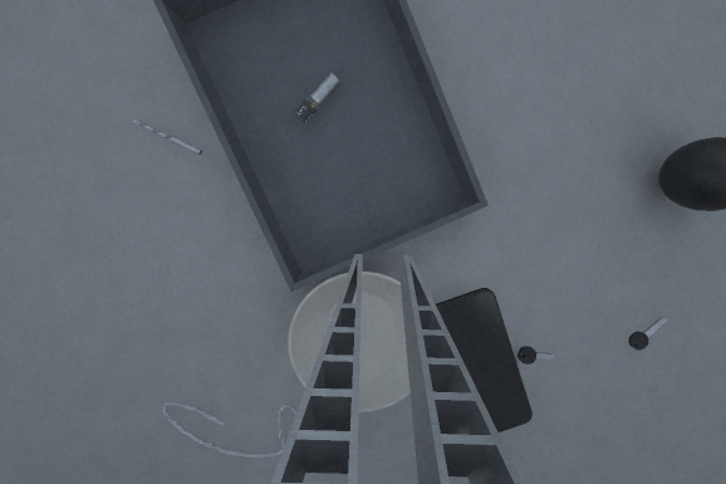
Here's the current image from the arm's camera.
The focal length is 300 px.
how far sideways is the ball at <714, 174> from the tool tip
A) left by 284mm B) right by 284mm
B
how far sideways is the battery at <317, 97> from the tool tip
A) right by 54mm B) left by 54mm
B
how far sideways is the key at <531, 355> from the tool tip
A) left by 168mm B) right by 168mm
B
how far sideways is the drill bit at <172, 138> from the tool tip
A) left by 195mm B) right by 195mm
A
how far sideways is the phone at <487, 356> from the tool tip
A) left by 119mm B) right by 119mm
B
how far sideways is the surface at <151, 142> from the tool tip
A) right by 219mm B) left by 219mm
B
